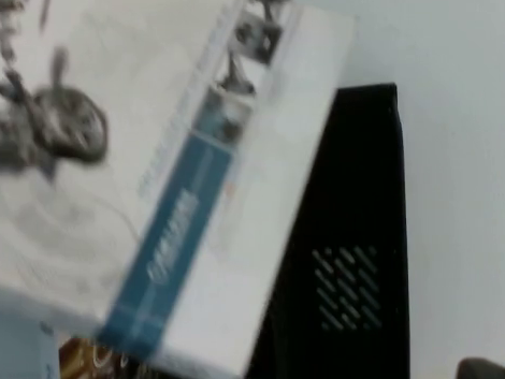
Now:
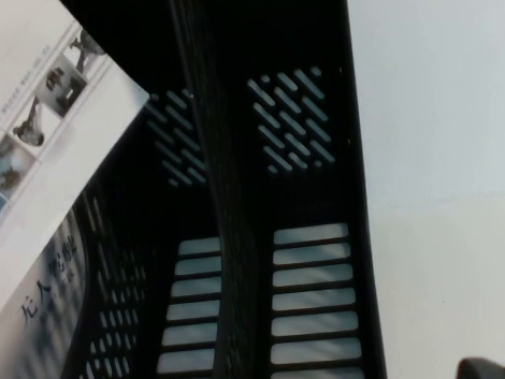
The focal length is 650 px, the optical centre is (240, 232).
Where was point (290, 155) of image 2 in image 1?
[342, 315]
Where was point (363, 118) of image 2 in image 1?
[410, 292]
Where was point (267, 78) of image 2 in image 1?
[329, 251]
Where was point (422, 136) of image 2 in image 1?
[463, 315]
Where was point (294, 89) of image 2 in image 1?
[352, 262]
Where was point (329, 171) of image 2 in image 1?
[376, 334]
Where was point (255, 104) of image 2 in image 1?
[316, 270]
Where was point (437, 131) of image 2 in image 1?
[476, 312]
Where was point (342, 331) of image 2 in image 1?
out of view
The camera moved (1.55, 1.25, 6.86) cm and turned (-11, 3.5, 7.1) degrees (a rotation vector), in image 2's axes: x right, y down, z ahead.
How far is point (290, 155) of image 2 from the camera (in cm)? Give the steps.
Match in image 1: (342, 315)
Lens distortion: small
With the camera's turn undone = (342, 315) rotated by (11, -3.5, -7.1) degrees = (303, 179)
Parallax in y = 179 - 155 = 24 px
Pixels from centre = 179 - 232 = -53 px
Depth = (focal length * move down - pixels from centre * move ahead) / parallax = (650 * 1.25 - (-53) * 6.86) / 24 = (812.5 - (-363.58)) / 24 = 1176.08 / 24 = 49.0 cm
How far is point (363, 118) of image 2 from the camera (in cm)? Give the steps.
Match in image 1: (410, 292)
Lens distortion: small
With the camera's turn undone = (410, 292) rotated by (11, -3.5, -7.1) degrees = (367, 148)
Parallax in y = 148 - 118 = 30 px
Pixels from centre = 148 - 232 = -84 px
Depth = (focal length * move down - pixels from centre * move ahead) / parallax = (650 * 1.25 - (-84) * 6.86) / 30 = (812.5 - (-576.24)) / 30 = 1388.74 / 30 = 46.3 cm
